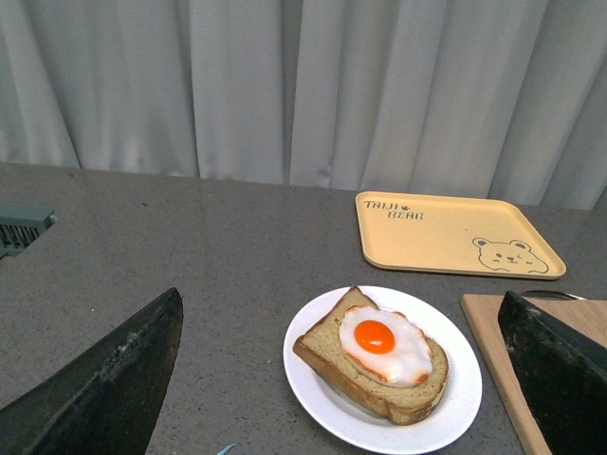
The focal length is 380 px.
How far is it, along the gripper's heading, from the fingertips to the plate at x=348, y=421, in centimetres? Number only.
12
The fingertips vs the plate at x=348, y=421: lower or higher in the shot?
higher
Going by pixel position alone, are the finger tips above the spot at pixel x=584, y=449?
yes
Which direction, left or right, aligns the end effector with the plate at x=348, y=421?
right
